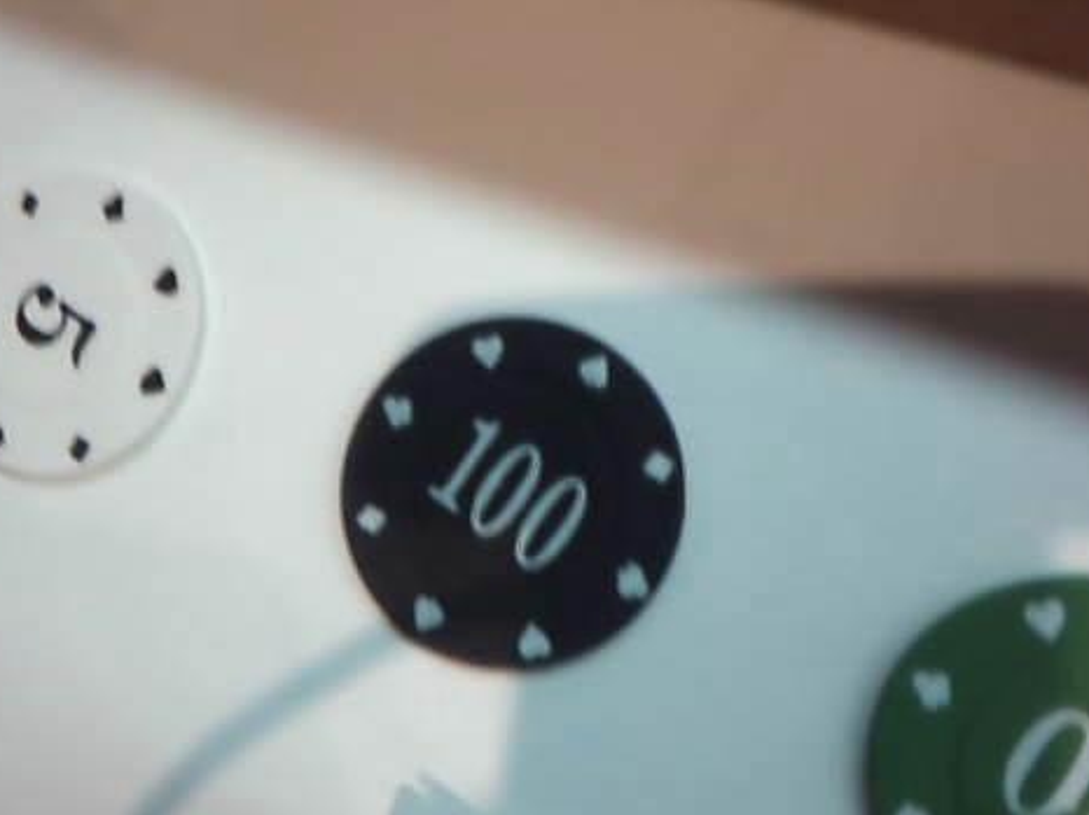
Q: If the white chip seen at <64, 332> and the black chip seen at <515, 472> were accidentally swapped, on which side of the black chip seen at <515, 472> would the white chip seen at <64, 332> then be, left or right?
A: right
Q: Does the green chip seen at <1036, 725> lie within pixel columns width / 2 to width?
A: yes
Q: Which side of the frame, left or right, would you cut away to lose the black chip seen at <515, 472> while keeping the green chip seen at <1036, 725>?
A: left
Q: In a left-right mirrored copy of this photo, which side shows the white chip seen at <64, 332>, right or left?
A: right
